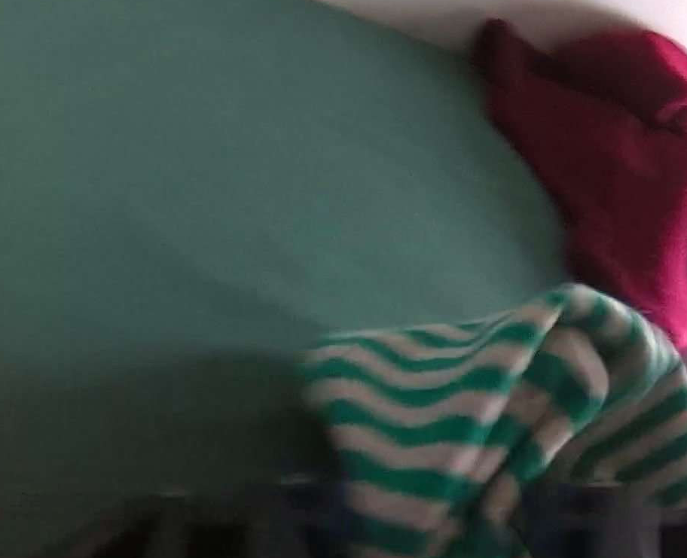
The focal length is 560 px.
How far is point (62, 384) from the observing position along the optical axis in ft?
0.398

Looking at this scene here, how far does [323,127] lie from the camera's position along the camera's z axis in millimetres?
237

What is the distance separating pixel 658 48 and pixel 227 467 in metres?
0.424

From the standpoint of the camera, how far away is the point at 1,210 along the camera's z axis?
136 millimetres

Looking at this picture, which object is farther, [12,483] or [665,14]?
[665,14]

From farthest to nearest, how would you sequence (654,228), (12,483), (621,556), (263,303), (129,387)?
(654,228) → (263,303) → (129,387) → (12,483) → (621,556)

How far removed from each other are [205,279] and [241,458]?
0.176 ft

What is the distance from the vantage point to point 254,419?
144 mm

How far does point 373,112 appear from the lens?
0.878 feet

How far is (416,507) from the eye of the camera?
107 mm

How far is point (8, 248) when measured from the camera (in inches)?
5.18

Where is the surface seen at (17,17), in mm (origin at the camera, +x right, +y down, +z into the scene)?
(-135, -105, 177)

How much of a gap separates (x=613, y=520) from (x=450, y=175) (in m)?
0.217

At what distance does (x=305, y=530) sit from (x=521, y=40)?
37.9 cm

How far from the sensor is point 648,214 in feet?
1.010

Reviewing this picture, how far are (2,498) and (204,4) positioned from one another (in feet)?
0.771

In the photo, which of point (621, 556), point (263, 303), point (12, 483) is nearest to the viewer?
point (621, 556)

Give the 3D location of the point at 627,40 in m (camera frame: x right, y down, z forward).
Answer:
(0.210, -0.192, 0.365)

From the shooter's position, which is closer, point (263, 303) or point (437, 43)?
point (263, 303)

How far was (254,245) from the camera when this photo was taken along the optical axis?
0.588 feet

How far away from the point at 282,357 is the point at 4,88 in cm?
13.4

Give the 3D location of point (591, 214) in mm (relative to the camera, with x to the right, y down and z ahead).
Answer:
(145, -40, 306)

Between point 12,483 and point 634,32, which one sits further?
point 634,32
